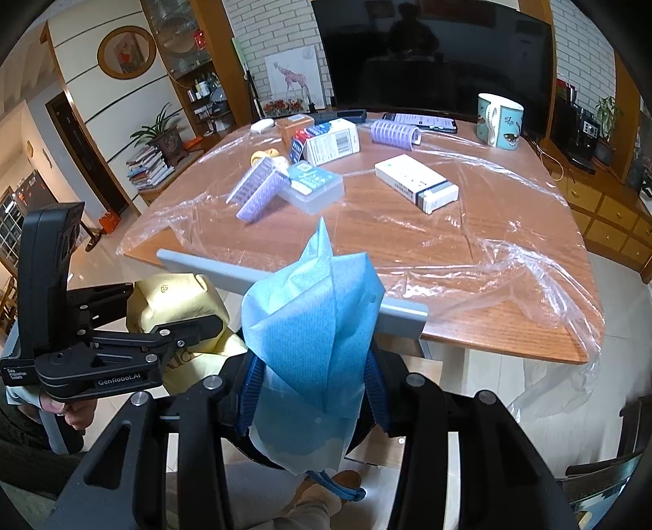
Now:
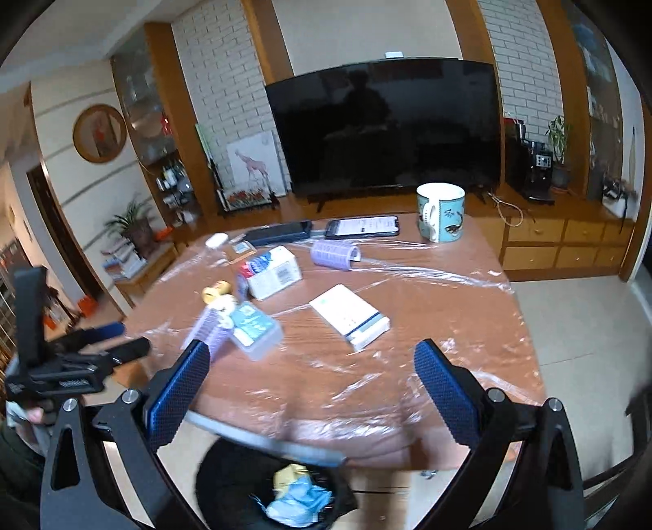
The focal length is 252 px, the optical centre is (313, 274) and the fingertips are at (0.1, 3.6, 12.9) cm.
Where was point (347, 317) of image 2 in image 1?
[415, 179]
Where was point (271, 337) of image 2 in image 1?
[333, 189]
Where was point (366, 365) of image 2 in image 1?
[437, 227]
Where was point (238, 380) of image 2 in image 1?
[289, 235]
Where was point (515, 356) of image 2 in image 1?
[574, 257]
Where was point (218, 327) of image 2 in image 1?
[273, 173]
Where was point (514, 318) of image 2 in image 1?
[570, 225]
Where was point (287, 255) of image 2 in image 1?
[348, 124]
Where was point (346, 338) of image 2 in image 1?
[416, 196]
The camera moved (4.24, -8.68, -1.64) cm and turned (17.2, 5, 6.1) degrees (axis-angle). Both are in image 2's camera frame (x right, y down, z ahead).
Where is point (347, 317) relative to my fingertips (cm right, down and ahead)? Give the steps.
In image 1: (415, 179)
Lens distortion: too large to triangulate
Estimated depth ≈ 29.2 cm
Right of the camera = (x − centre x) × depth ÷ focal length = (347 − 313) × 29.2 ÷ 252 = 3.9 cm
Down from the camera = (y − centre y) × depth ÷ focal length = (317 − 274) × 29.2 ÷ 252 = 5.0 cm
From the fingertips = (right, down, depth) − fingertips = (3.9, 5.0, 29.2) − (0.1, 3.6, 12.9) = (3.8, 1.4, 16.3) cm
Between the fingers? no
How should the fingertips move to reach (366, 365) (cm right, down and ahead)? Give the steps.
In image 1: (437, 227)
Lens distortion: too large to triangulate
Estimated depth ≈ 25.2 cm
Right of the camera ≈ 5.7 cm
Down from the camera ≈ 9.8 cm
From the fingertips = (right, down, depth) − fingertips = (5.7, 9.8, 25.2) − (0.1, 3.6, 12.9) = (5.6, 6.2, 12.3) cm
Between the fingers? no
